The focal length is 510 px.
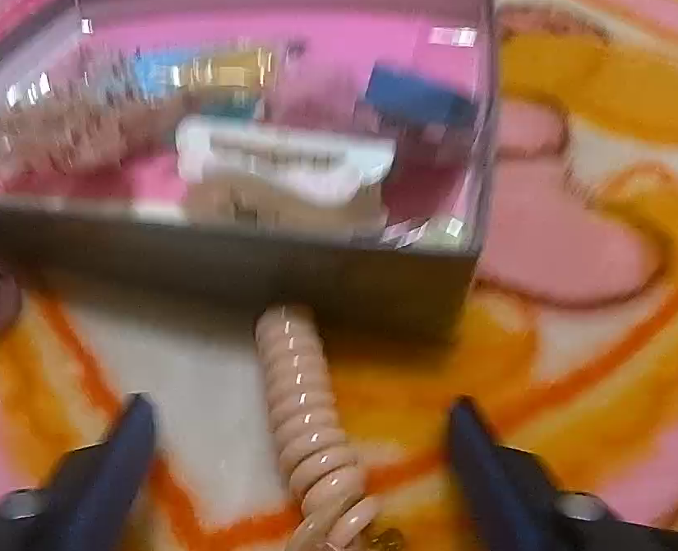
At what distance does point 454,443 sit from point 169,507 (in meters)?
0.073

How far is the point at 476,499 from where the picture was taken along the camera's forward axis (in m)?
0.094

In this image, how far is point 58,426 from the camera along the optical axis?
0.128 metres

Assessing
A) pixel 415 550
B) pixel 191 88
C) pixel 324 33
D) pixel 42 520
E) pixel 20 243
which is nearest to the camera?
pixel 42 520

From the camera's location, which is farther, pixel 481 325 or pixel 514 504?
pixel 481 325

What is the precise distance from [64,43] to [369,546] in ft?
1.240

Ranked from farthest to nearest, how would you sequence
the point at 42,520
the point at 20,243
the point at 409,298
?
the point at 20,243 > the point at 409,298 > the point at 42,520

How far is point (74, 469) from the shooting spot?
0.260 feet

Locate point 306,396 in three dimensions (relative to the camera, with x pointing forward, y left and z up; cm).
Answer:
(12.1, 0.8, -3.0)

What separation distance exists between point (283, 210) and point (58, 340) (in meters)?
0.087

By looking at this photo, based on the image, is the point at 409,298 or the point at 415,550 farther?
the point at 409,298

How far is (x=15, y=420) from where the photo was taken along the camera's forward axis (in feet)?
0.420

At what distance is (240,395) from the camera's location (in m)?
0.136

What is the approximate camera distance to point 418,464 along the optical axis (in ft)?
0.398

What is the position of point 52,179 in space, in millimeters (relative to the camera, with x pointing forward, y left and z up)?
(202, 131, 45)

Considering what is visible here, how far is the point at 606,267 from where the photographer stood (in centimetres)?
15.8

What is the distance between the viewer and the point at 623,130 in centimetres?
20.4

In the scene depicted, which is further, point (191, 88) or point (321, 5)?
point (321, 5)

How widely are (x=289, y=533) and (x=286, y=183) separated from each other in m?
0.096

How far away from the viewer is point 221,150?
0.160 meters

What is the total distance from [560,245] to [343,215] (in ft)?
0.261

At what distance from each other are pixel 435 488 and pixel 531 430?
3.1cm

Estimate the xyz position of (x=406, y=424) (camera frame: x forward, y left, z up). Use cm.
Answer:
(12.9, -1.8, -3.9)
